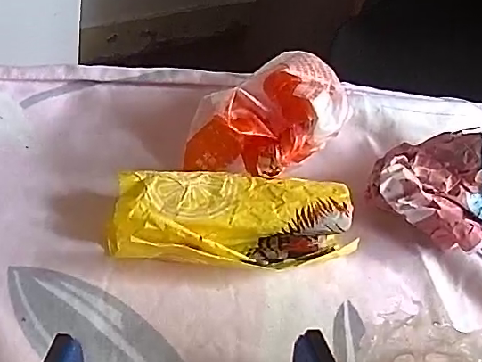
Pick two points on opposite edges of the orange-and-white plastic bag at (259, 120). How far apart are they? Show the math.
True span: about 3.9 cm
Edge pixels: (238, 85), (289, 170)
Span in the image = sqrt((289 - 238)^2 + (170 - 85)^2) = 99 px
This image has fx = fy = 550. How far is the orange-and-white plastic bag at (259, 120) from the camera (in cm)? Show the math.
Depth = focal length * true span / span in the image = 550 * 3.9 / 99 = 21.7 cm
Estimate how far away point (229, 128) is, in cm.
20.9
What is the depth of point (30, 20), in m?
0.763
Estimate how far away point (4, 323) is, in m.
0.178
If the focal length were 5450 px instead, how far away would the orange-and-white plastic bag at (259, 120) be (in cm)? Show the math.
Depth = focal length * true span / span in the image = 5450 * 3.9 / 99 = 214.7 cm
